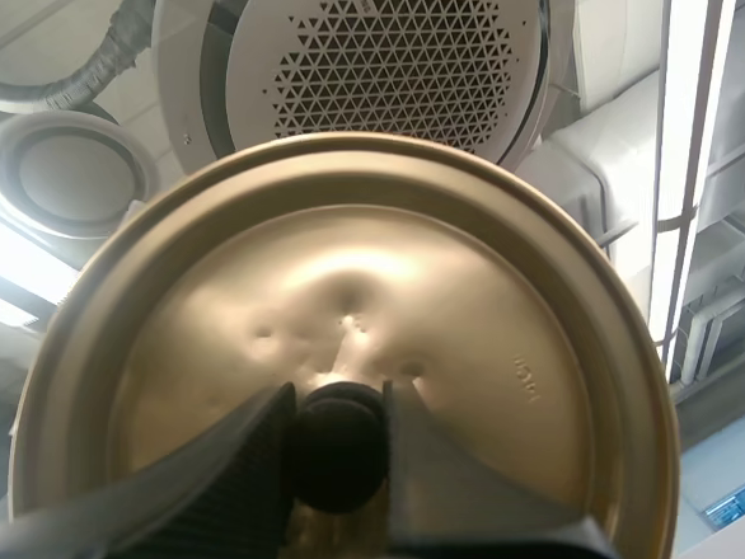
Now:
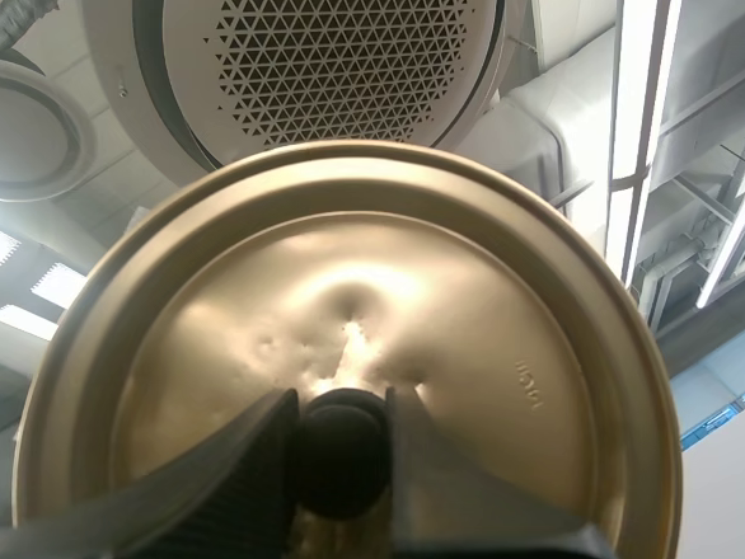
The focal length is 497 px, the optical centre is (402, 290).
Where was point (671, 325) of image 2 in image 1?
[722, 371]
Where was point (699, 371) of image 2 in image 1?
out of view
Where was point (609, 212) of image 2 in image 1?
[654, 253]
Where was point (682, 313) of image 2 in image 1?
[734, 357]
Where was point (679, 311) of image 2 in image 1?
[731, 356]
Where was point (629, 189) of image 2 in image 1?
[676, 230]
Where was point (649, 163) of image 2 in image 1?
[696, 204]
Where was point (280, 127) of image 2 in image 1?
hidden
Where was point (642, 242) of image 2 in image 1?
[689, 283]
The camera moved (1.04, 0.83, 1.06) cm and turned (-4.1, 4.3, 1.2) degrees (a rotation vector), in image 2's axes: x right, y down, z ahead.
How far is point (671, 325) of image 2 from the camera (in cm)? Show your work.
Match in image 1: (722, 371)
Lens distortion: small
Corrected for the turn = (722, 371) rotated by (4.1, -4.3, -1.2) degrees = (670, 326)
Shift in x = 670 − 671 = -1 px, too small to triangulate
Depth ≈ 491.1 cm
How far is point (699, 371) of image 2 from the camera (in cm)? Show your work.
Match in image 1: out of view, so can't triangulate
Depth ≈ 472.8 cm
